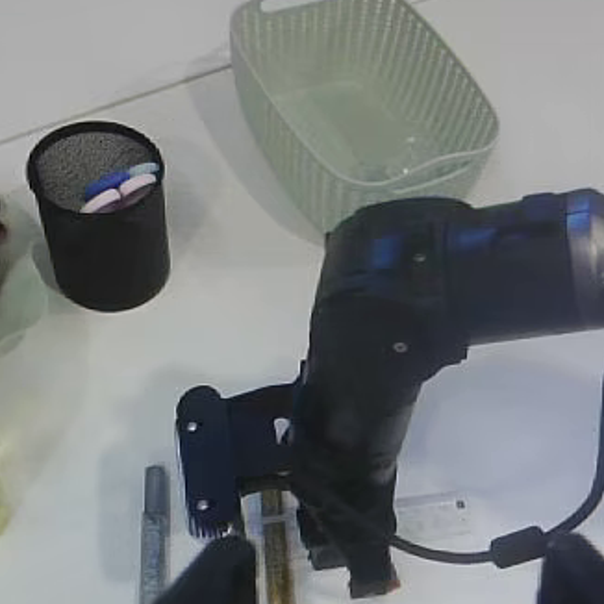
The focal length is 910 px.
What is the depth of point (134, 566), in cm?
55.0
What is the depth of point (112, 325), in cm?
63.9
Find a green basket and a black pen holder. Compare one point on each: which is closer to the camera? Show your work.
Green basket: at (362, 99), depth ≈ 79.7 cm
Black pen holder: at (100, 219), depth ≈ 56.2 cm
Depths: 56.2 < 79.7
Closer: black pen holder
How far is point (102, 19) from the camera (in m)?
0.804
